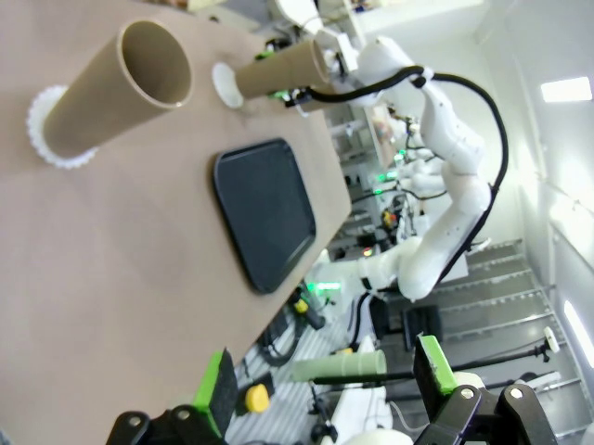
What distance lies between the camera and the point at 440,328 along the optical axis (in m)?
3.103

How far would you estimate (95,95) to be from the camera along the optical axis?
21.8cm

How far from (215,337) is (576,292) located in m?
4.050

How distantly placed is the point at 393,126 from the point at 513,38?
2.671 m

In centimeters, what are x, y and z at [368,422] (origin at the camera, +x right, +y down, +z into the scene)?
(29.1, 79.5, 120.0)

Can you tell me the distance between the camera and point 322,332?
111.7cm

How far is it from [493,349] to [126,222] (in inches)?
155.08

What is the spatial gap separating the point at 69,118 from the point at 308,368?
0.833 meters

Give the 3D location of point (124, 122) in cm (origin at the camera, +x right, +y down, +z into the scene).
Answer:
(-14.4, -8.8, 24.8)

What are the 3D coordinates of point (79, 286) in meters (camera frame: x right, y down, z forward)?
(-0.219, 0.059, 0.288)

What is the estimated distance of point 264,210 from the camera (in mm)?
644

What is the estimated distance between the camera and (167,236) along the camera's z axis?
416 millimetres

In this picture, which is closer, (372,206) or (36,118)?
(36,118)

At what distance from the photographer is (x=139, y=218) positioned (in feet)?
1.245

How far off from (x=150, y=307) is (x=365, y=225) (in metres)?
2.551

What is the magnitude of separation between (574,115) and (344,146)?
240.2 centimetres

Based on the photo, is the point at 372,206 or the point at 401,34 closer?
the point at 372,206

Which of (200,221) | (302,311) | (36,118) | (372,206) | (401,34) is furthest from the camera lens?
(401,34)

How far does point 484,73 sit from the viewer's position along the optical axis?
3.951 meters

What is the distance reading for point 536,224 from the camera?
367.2 cm

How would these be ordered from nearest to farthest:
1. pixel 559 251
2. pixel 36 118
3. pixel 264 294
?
pixel 36 118 < pixel 264 294 < pixel 559 251

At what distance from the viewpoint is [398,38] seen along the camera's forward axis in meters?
3.655

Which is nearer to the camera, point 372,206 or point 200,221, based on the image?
point 200,221
